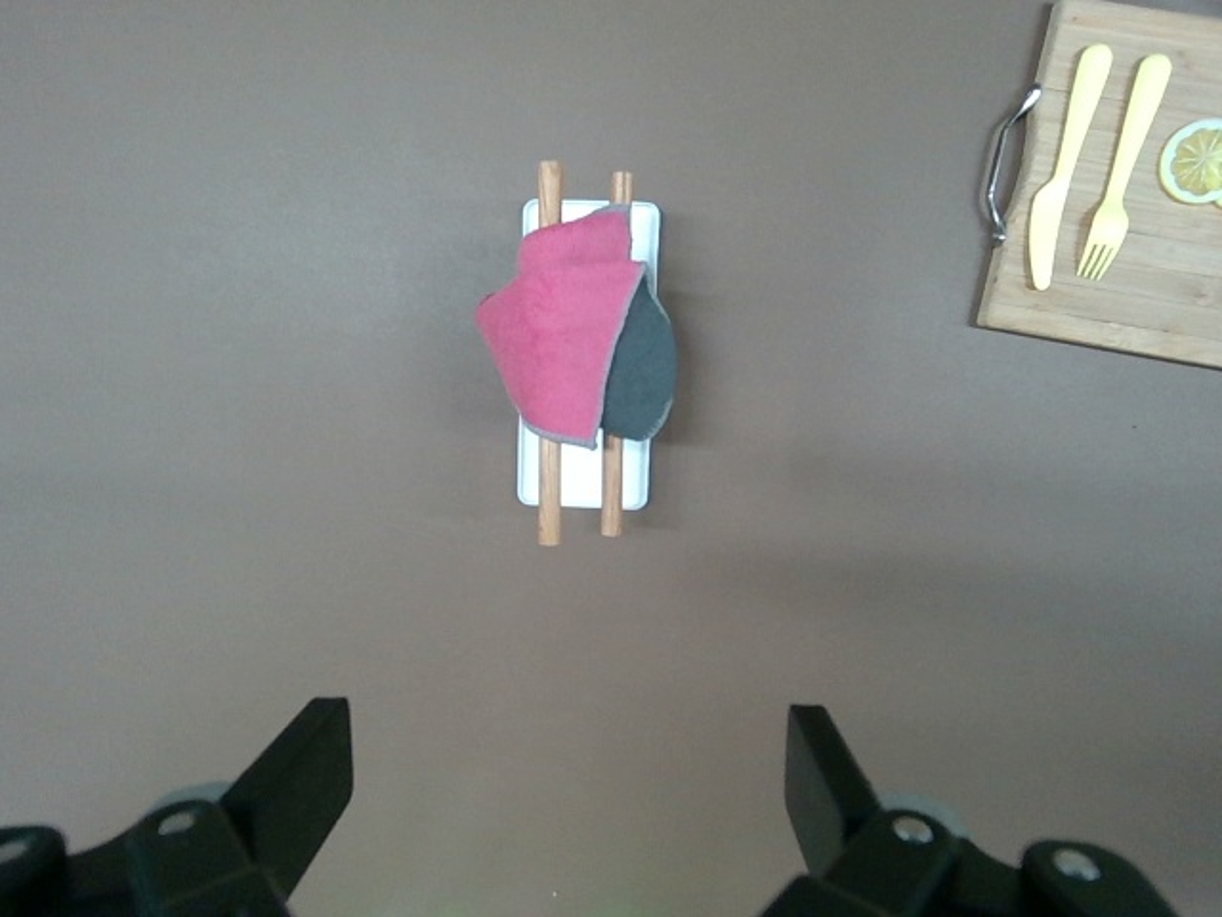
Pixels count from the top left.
<question>Need the farther of the wooden board and the pink cloth from the camera.</question>
<answer>wooden board</answer>
<question>What width must the gripper clear to close on the pink cloth, in mm?</question>
<answer>88</answer>
<question>What would a ruler say the pink cloth is, lengthwise, in mm?</question>
<answer>130</answer>
<question>Length of the straight line joining the pink cloth at column 554, row 325 and the wooden board at column 1156, row 306, in mm?</question>
<answer>467</answer>
